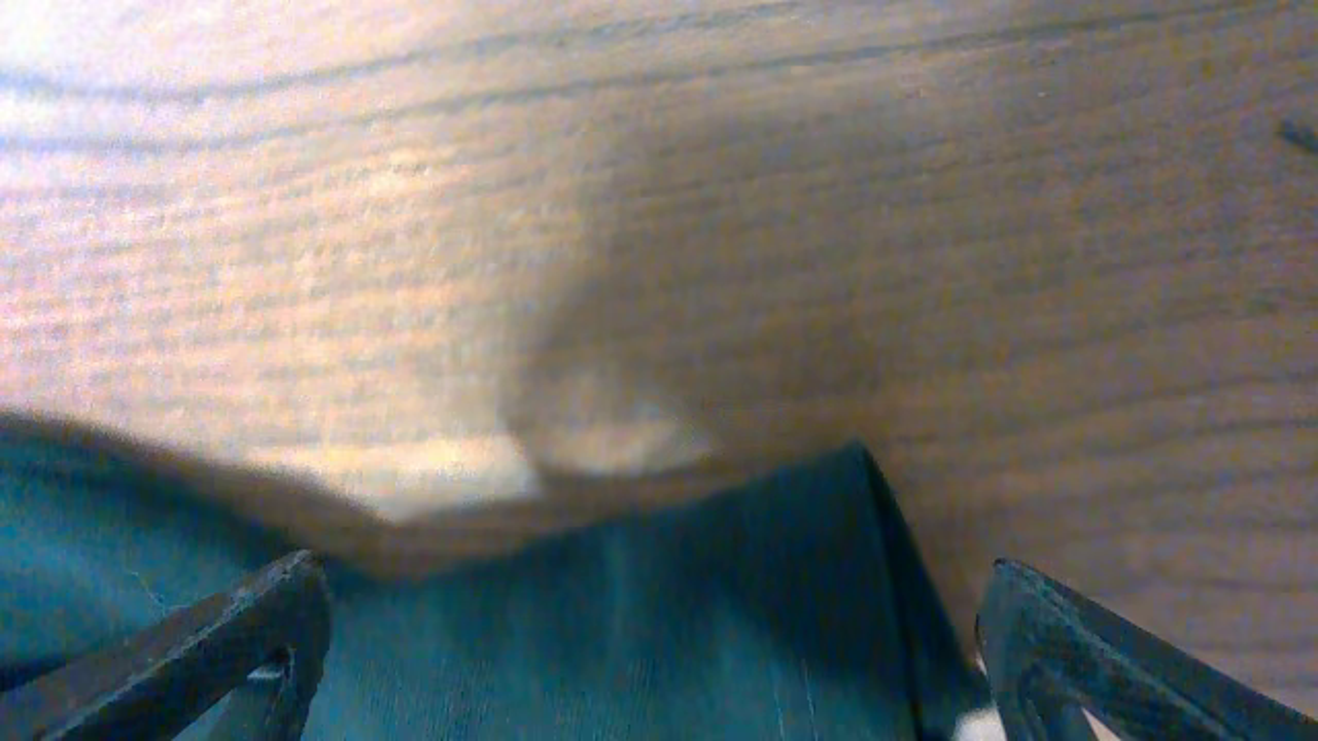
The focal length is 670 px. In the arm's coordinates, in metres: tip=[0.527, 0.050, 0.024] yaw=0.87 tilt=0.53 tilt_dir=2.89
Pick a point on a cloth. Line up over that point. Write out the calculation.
Cloth: pixel (721, 618)
Where the gripper would land: (674, 585)
Gap right in the picture ≈ 0.009 m
Gap up in the picture ≈ -0.004 m
Picture right, in the arm's axes = (cos(yaw), sin(yaw)) = (cos(0.87), sin(0.87)) = (0.645, 0.764)
Picture up, in the arm's axes = (-sin(yaw), cos(yaw)) = (-0.764, 0.645)
Move = gap right * picture right + gap up * picture up = 0.009 * (0.645, 0.764) + (-0.004) * (-0.764, 0.645) = (0.009, 0.004) m
New position = tip + move = (0.527, 0.050) + (0.009, 0.004) = (0.536, 0.054) m
Length of the move = sqrt(0.009^2 + 0.004^2) = 0.010 m
Lined up already (within 0.02 m)? 0.010 < 0.02, so yes
